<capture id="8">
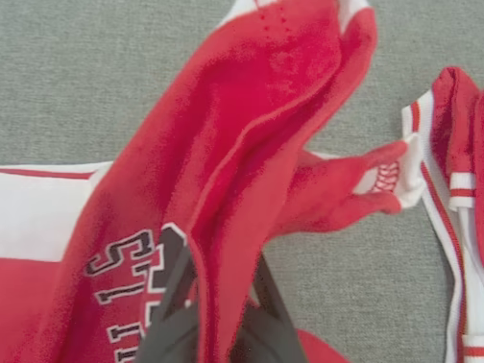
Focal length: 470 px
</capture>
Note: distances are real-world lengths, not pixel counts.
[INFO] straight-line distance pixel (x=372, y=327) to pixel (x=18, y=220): 14.9 cm
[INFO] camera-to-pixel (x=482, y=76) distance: 27.4 cm
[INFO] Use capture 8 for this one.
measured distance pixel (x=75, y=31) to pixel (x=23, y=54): 2.9 cm
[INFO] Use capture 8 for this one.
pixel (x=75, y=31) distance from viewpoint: 24.8 cm
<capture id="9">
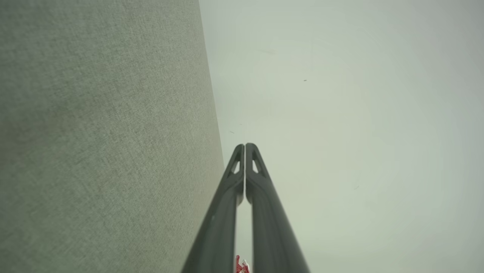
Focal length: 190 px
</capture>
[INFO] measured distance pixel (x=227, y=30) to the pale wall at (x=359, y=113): 49.3 cm
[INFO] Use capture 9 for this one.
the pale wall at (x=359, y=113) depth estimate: 60.4 cm
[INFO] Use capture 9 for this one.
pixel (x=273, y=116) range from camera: 64.2 cm
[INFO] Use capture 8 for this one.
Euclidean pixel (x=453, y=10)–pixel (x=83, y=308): 28.0 cm
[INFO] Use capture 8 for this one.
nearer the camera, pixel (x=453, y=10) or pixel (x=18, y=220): Pixel (x=18, y=220)
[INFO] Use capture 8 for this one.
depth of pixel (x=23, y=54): 23.5 cm
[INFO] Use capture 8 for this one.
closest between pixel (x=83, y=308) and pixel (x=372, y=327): Pixel (x=83, y=308)
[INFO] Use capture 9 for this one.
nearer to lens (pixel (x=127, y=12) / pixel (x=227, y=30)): Pixel (x=127, y=12)
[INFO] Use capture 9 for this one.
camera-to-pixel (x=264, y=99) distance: 61.5 cm
